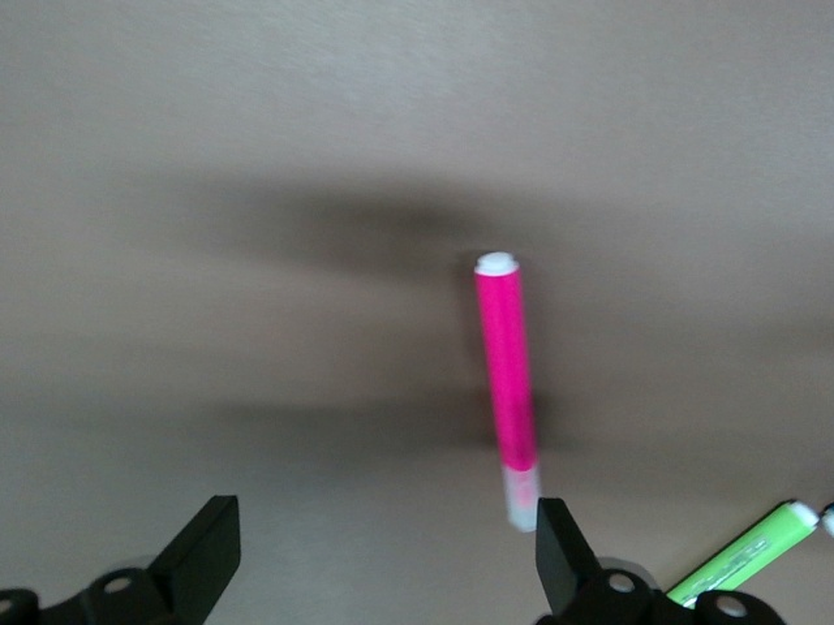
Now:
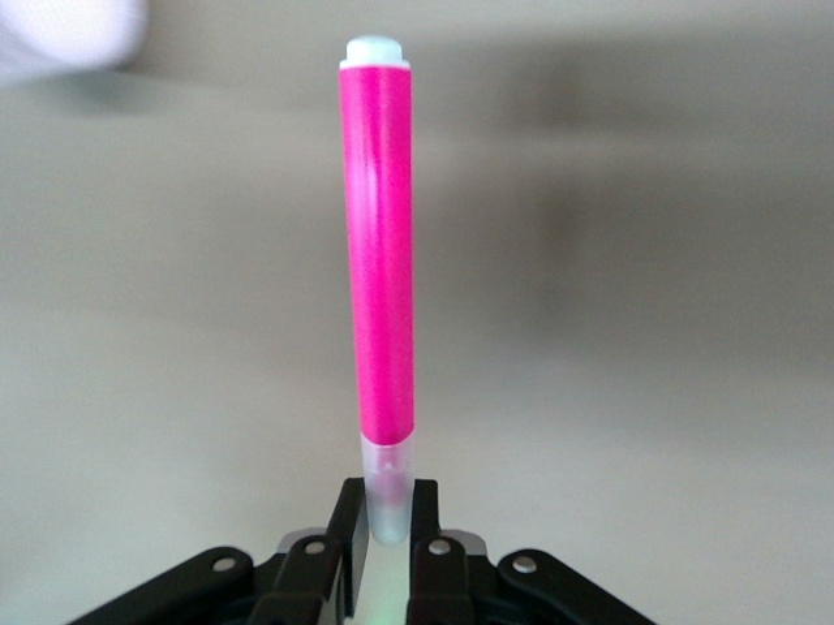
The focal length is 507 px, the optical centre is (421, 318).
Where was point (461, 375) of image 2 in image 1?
[104, 514]
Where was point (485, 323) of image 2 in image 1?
[134, 448]
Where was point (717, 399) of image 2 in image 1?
[401, 542]
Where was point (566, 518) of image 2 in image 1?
out of view
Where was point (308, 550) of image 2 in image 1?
on the gripper
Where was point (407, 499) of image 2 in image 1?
moved
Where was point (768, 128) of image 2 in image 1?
[424, 265]
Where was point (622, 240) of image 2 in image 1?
[291, 362]
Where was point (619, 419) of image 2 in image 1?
[301, 568]
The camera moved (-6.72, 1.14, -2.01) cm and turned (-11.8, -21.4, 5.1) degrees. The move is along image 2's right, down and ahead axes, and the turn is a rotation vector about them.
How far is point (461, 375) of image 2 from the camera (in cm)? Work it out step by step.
Match in image 1: (104, 514)
Lens distortion: small
Corrected for the turn = (104, 514) rotated by (11.8, 21.4, -5.1) degrees = (346, 398)
Parallax in x = 346 - 461 = -115 px
Pixels from centre = 346 - 421 = -75 px
Depth = (focal length × move right - pixels from centre × move ahead) / parallax = (507 × (-6.72) - (-75) × (-2.01)) / (-115) = (-3407.04 - 150.75) / (-115) = -3557.79 / (-115) = 30.9 cm
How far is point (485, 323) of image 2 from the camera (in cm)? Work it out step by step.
Match in image 1: (134, 448)
Lens distortion: small
Corrected for the turn = (134, 448) rotated by (11.8, 21.4, -5.1) degrees = (360, 345)
Parallax in x = 360 - 485 = -125 px
Pixels from centre = 360 - 421 = -61 px
Depth = (focal length × move right - pixels from centre × move ahead) / parallax = (507 × (-6.72) - (-61) × (-2.01)) / (-125) = (-3407.04 - 122.61) / (-125) = -3529.65 / (-125) = 28.2 cm
